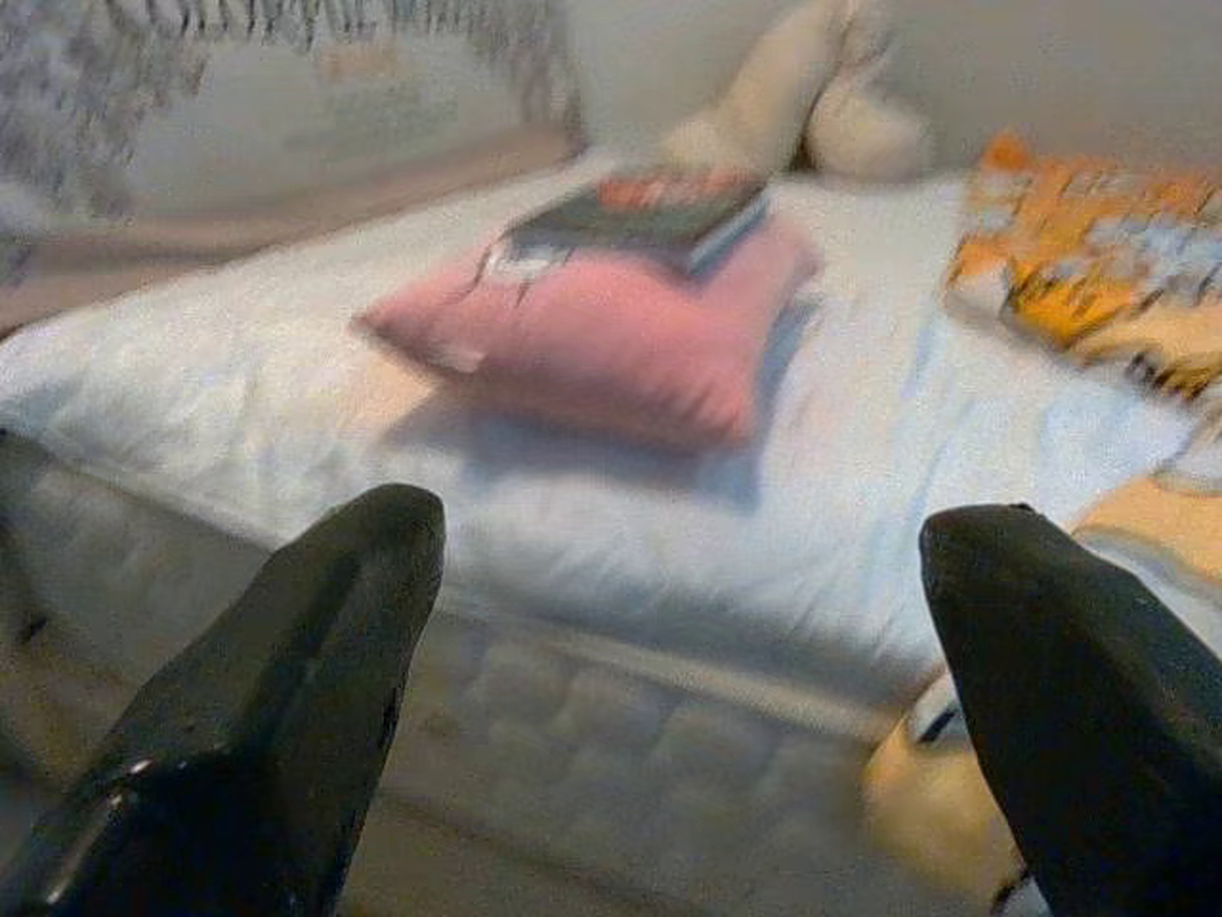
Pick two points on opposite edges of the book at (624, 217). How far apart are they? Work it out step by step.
Actual size ≈ 16.6 cm
Opposite edges: (534, 214), (755, 223)
Size in the image = √((755 − 534)² + (223 − 214)²) = 221 px
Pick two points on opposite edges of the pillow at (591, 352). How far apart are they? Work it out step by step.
Actual size ≈ 12.0 cm
Opposite edges: (582, 250), (599, 431)
Size in the image = √((599 − 582)² + (431 − 250)²) = 182 px
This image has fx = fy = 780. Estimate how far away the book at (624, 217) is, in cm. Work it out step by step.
Depth = focal length × actual size ÷ size in the image = 780 × 16.6 ÷ 221 = 58.6 cm
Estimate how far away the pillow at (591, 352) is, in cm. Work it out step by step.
Depth = focal length × actual size ÷ size in the image = 780 × 12.0 ÷ 182 = 51.4 cm
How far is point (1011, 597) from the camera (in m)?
0.081
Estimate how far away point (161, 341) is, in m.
0.708
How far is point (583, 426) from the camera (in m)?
0.507
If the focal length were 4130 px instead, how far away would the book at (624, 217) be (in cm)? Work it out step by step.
Depth = focal length × actual size ÷ size in the image = 4130 × 16.6 ÷ 221 = 310.2 cm
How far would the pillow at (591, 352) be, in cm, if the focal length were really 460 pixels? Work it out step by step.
Depth = focal length × actual size ÷ size in the image = 460 × 12.0 ÷ 182 = 30.3 cm
